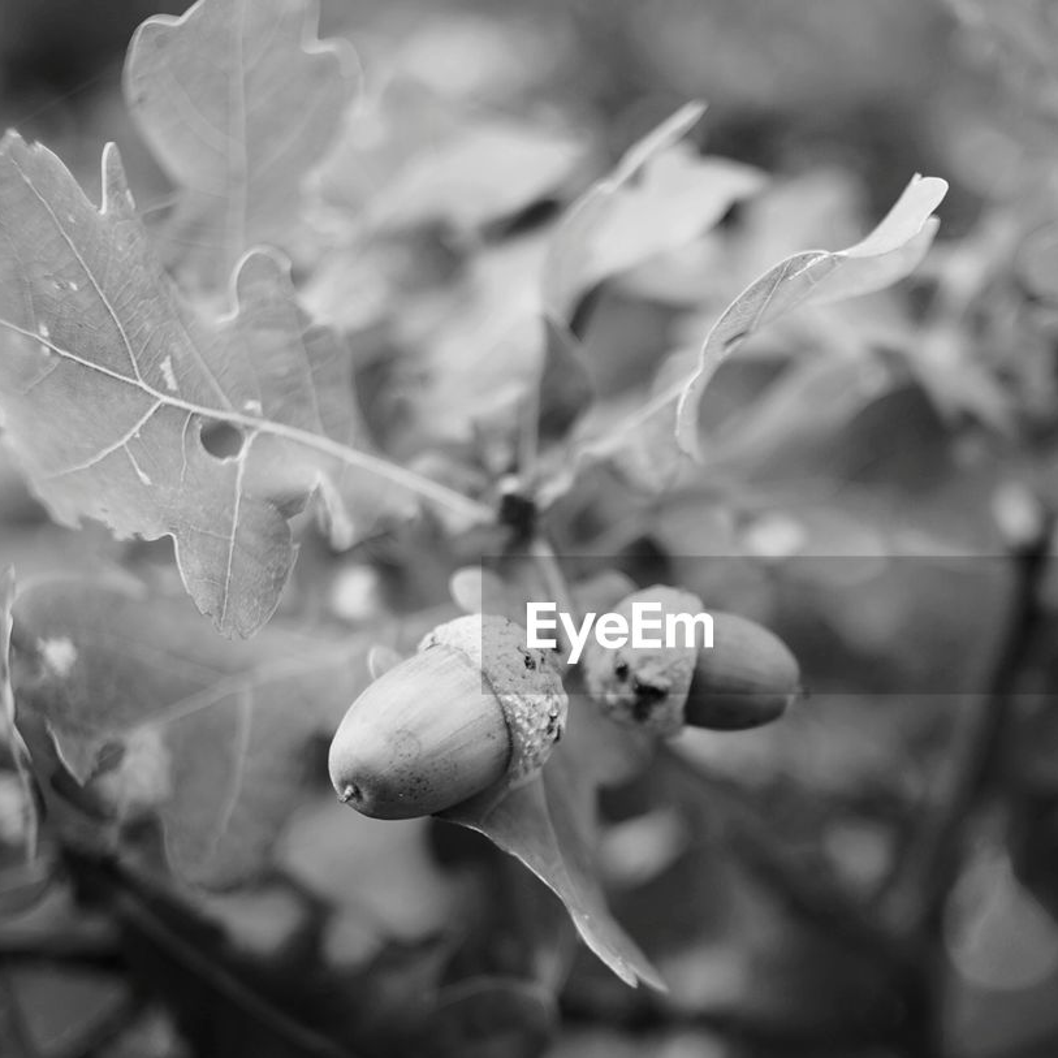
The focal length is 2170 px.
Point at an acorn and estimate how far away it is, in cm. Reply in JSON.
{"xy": [450, 724], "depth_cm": 23.2}
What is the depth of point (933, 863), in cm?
34.8
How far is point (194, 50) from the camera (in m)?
0.279
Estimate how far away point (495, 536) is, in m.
0.267
